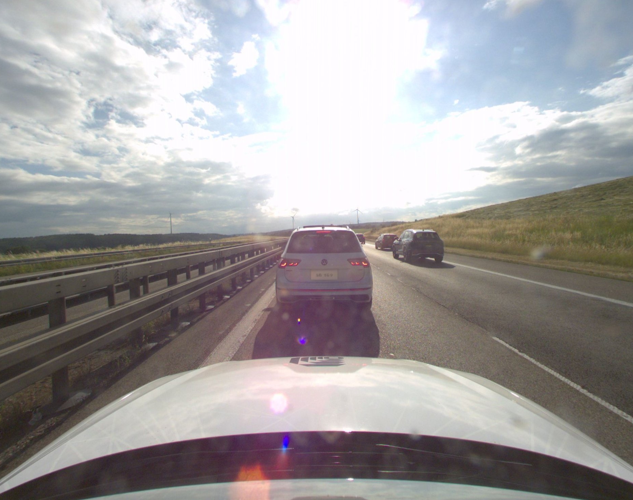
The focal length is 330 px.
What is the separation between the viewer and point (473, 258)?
1876cm

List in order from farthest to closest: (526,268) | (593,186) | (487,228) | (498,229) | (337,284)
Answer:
1. (593,186)
2. (487,228)
3. (498,229)
4. (526,268)
5. (337,284)

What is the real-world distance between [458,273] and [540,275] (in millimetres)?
2484

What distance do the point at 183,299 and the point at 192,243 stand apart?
3993 centimetres

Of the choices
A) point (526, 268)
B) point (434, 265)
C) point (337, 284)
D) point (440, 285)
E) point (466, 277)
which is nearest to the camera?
point (337, 284)

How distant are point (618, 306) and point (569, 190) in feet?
301

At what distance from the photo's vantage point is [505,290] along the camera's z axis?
859cm

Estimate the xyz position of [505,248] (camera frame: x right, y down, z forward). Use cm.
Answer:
(1276, -13, 2257)

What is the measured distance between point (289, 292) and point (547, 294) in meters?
6.27

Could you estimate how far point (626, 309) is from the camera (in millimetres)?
6359

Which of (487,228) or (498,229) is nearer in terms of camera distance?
(498,229)

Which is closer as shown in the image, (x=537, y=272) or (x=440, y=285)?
(x=440, y=285)

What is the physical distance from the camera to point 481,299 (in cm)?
725

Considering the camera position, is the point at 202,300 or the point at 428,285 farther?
the point at 428,285

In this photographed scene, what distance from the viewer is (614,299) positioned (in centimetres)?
732

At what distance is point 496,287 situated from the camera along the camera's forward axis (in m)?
8.88

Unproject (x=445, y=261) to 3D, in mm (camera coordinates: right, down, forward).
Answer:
(6539, 555, 16928)

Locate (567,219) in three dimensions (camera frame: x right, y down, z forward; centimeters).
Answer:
(2516, -302, 3333)

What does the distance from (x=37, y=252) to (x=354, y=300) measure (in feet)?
70.7

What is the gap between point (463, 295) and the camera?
305 inches

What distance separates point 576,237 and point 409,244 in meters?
14.8

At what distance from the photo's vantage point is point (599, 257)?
49.1 feet

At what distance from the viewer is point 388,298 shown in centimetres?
761
